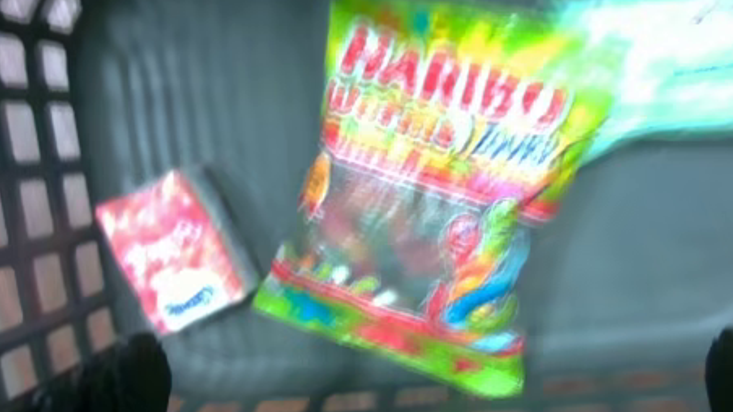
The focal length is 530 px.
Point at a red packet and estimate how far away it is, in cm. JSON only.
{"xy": [185, 263], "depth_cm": 25.5}
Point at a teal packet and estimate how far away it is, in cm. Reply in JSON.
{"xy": [725, 30], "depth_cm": 24.0}
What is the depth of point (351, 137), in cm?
25.7
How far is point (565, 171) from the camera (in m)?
0.255
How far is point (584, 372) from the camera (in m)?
0.264
